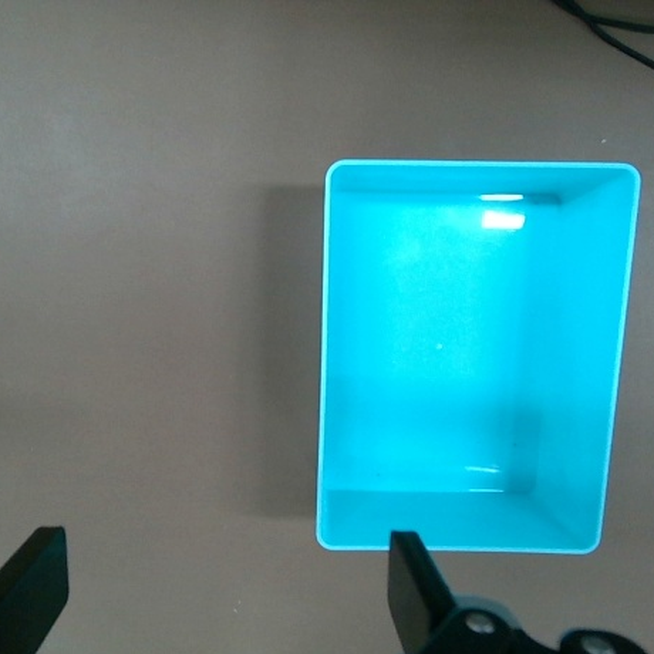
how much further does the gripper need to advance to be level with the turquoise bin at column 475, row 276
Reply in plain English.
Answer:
Something like 14.8 inches.
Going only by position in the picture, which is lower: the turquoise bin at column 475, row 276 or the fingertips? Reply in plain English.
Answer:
In the picture, the fingertips appear lower than the turquoise bin at column 475, row 276.
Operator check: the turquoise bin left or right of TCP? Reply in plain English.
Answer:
Right.
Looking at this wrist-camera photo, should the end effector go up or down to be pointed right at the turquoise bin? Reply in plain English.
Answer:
The gripper should go up.
